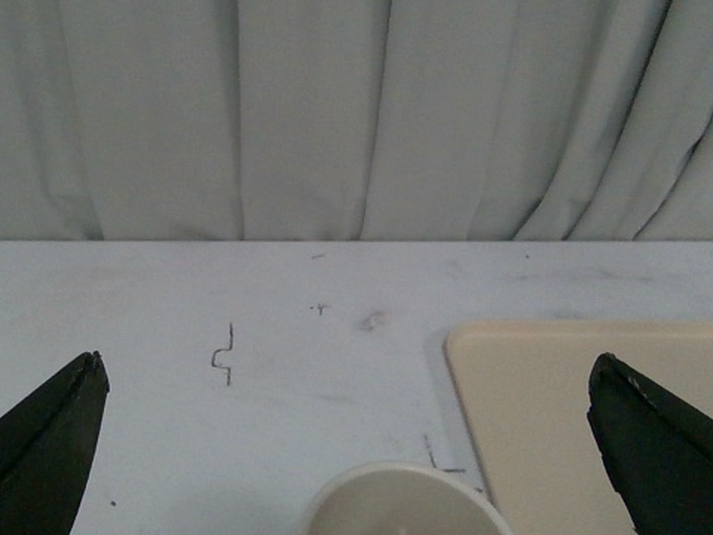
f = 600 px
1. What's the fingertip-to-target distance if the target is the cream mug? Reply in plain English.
The cream mug sits 247 millimetres from the gripper's fingertips.
